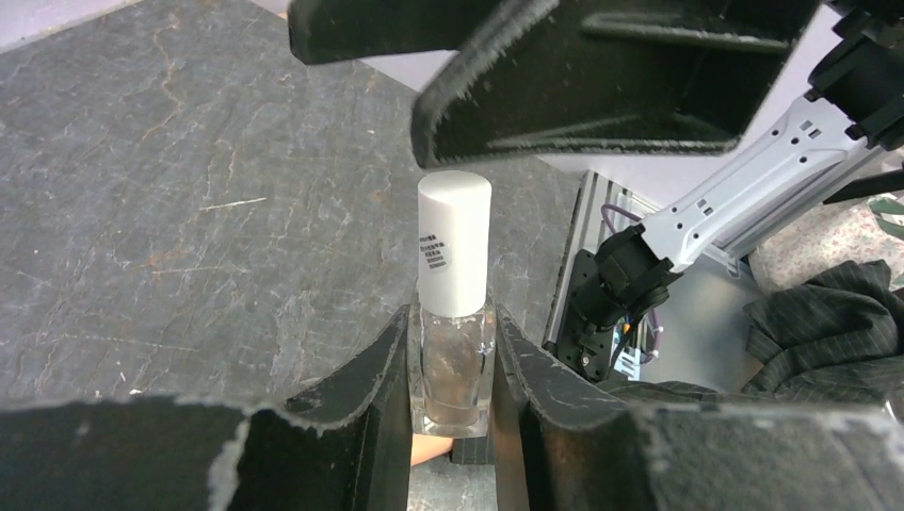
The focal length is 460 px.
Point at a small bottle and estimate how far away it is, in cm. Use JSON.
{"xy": [453, 309], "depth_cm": 10.5}
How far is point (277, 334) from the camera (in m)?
0.444
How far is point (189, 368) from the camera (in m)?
0.399
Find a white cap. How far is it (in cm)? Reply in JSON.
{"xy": [453, 192], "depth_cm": 9.2}
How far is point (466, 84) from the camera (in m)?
0.073
